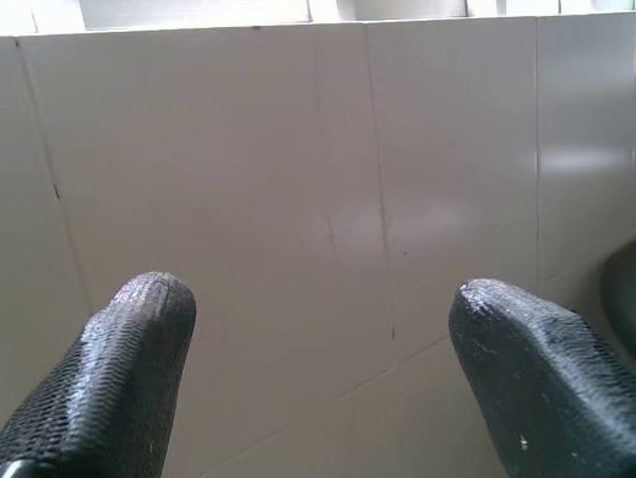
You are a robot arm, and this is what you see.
which farther point 496,61 or the tiled wall near 264,195: point 496,61
distance from camera to point 98,63: 0.21 m
relative depth point 496,208 wrt point 579,340: 0.35 m
